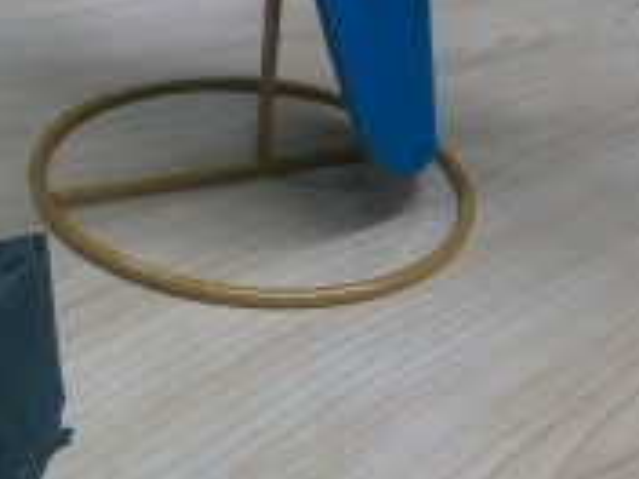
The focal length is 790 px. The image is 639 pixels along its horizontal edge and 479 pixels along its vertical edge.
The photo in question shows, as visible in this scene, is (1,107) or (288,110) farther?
(288,110)

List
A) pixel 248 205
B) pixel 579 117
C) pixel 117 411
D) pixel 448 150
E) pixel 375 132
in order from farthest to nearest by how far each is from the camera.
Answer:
pixel 579 117
pixel 448 150
pixel 248 205
pixel 375 132
pixel 117 411

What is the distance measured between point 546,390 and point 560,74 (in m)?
0.262

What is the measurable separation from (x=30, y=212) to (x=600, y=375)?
181 mm

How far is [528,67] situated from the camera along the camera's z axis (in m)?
0.429

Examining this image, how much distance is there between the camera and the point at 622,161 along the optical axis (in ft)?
1.124

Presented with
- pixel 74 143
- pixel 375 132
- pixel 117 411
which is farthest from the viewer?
pixel 74 143

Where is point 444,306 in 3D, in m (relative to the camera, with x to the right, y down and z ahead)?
(0.038, 0.020, 0.238)

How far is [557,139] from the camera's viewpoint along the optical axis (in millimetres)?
354

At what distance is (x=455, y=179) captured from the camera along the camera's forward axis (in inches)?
11.88

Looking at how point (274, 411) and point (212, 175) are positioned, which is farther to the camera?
point (212, 175)

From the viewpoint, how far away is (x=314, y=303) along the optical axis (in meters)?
0.230

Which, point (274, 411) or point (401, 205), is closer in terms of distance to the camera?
point (274, 411)

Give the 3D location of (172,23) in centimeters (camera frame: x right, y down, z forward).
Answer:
(-7.7, -11.3, 41.5)

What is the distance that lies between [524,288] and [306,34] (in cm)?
22.8

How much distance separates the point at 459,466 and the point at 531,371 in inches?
1.74

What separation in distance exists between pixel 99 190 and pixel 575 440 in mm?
166

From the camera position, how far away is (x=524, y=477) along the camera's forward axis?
0.607 feet

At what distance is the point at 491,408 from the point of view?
0.667ft

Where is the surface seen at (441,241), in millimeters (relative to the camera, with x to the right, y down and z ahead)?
(42, 1, 268)

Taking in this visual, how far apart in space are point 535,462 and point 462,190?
0.128 m

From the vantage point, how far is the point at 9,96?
12.63 inches

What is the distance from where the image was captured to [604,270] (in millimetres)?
267
